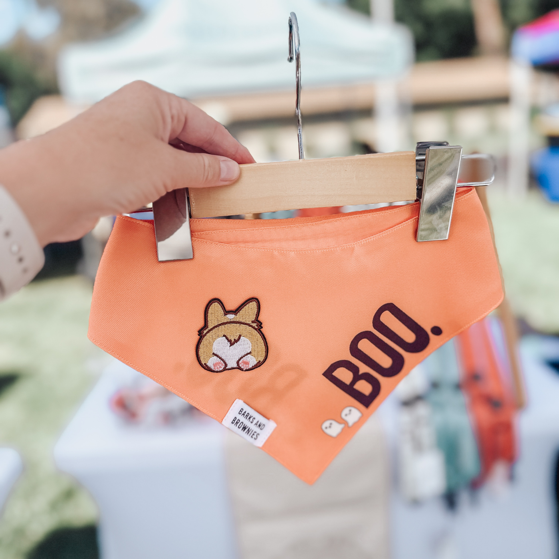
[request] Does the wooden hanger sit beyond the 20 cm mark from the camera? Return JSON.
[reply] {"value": true}
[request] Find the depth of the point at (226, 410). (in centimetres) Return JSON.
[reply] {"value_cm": 48.8}
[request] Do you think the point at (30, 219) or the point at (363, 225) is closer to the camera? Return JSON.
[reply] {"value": "point at (30, 219)"}
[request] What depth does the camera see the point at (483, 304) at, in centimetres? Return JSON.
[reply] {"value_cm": 49.0}
